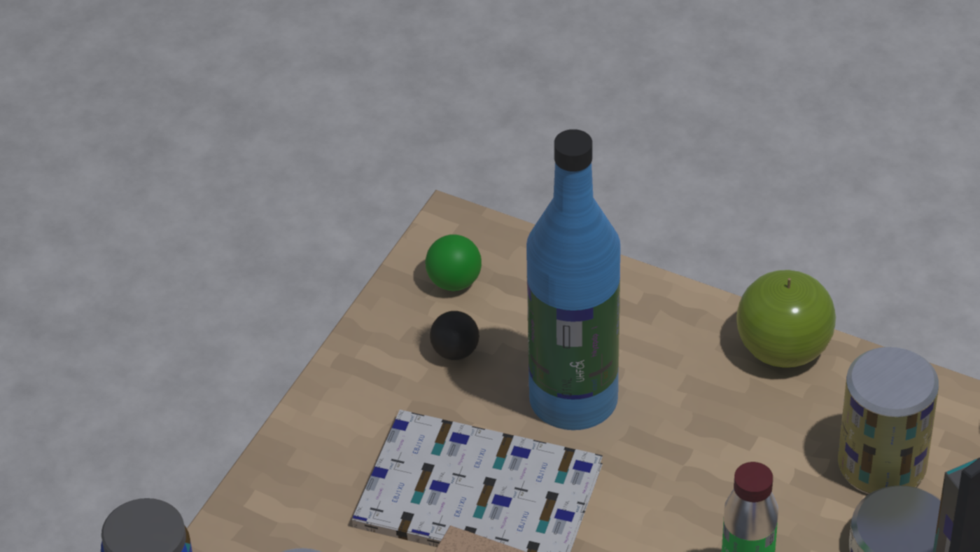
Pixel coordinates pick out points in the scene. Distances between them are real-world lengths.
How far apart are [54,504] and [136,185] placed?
54.1 centimetres

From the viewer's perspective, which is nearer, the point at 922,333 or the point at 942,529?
the point at 942,529

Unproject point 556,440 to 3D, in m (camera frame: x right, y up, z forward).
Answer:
(0.056, -0.138, 2.348)

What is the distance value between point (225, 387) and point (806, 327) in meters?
1.256

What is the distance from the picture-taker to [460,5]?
3.926 m

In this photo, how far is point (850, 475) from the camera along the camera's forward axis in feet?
7.534

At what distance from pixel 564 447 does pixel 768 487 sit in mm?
241

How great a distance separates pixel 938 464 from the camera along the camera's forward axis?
7.614 feet

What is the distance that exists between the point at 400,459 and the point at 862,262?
137.3 centimetres

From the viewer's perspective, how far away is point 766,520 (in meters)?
2.163

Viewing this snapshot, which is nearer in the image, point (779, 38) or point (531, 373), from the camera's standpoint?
point (531, 373)

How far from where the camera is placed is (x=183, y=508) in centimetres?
331.9

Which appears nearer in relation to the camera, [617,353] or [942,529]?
[942,529]

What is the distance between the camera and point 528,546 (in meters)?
2.258

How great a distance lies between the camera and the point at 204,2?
3943 mm

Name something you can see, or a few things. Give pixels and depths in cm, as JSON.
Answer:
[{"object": "can", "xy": [887, 419], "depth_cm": 222.3}, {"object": "book", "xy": [476, 486], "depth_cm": 230.2}]

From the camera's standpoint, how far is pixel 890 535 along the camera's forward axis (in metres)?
2.227

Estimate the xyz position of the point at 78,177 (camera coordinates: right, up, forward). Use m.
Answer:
(-0.548, 0.131, 3.707)
